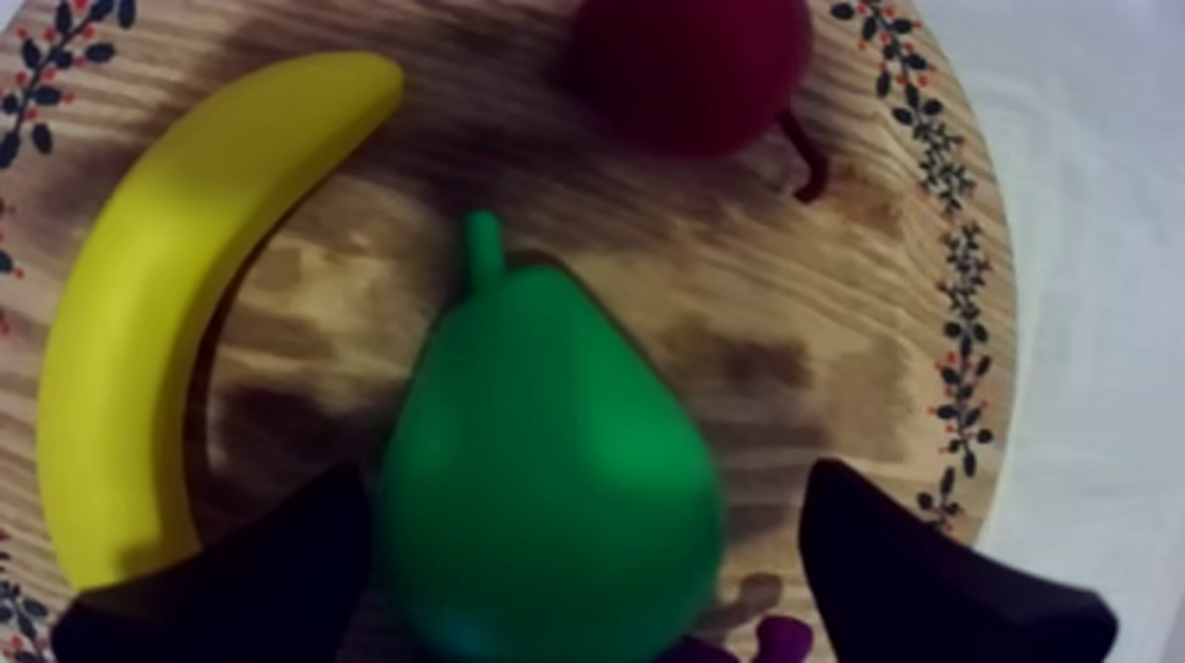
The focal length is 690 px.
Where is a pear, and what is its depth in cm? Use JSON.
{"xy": [536, 424], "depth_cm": 10.6}
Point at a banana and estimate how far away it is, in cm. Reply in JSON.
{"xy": [157, 300], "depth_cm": 9.6}
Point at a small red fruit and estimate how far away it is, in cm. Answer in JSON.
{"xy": [688, 73], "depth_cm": 11.7}
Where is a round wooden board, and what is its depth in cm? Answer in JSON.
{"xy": [778, 335], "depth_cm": 16.7}
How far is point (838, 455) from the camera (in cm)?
17.6
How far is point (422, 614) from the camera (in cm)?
10.8
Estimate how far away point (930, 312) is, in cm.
17.6
